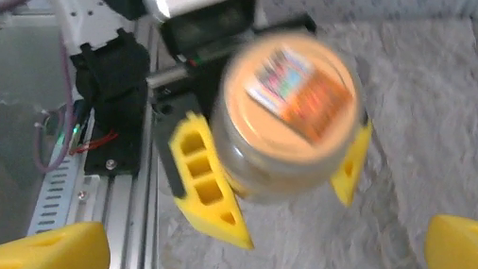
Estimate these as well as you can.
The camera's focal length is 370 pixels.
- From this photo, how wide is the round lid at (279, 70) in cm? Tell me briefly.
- Probably around 3.8 cm.
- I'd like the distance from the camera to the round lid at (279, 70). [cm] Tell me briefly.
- Close to 10.4 cm.
